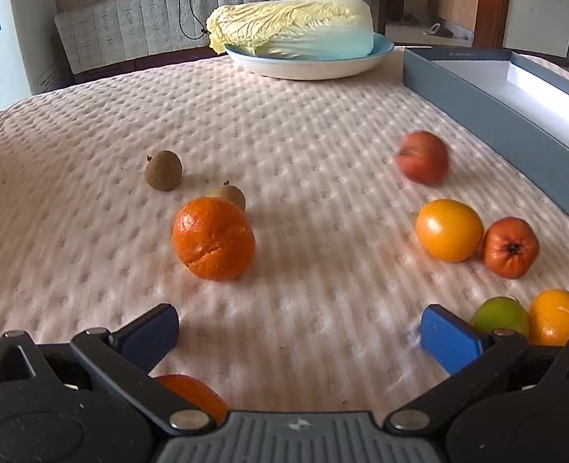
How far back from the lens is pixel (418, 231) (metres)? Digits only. 0.179
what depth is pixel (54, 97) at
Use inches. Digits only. 16.3
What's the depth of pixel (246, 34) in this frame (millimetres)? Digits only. 383
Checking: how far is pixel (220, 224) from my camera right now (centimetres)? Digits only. 16.1
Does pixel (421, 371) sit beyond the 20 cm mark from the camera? No
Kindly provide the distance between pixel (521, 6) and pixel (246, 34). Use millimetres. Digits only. 2736
